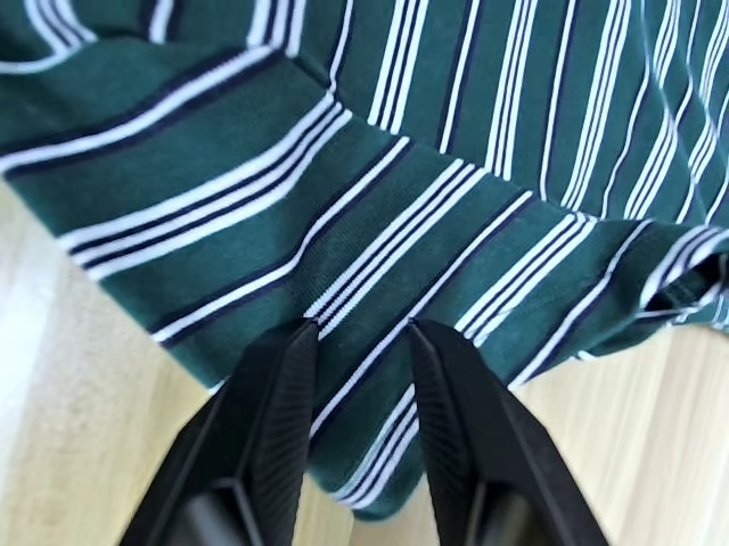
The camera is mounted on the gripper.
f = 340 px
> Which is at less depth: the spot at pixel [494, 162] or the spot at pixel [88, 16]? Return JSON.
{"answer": "spot at pixel [88, 16]"}
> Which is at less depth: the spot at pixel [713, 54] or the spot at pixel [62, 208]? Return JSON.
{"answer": "spot at pixel [62, 208]"}
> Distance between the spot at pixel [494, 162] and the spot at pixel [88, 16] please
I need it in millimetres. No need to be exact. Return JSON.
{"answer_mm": 121}
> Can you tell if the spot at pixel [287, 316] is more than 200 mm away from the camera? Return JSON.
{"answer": false}
